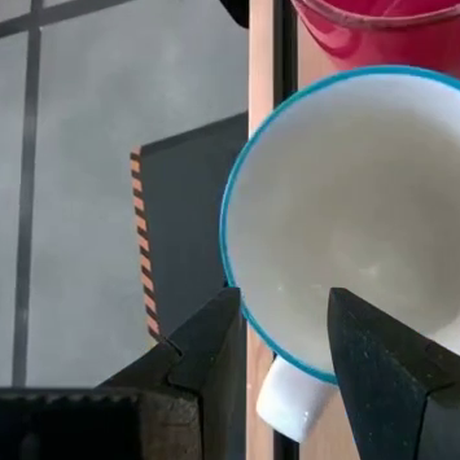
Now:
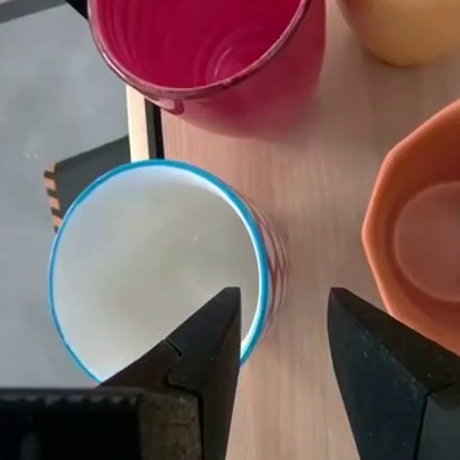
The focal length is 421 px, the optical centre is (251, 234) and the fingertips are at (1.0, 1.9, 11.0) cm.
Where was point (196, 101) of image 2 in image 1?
[389, 36]
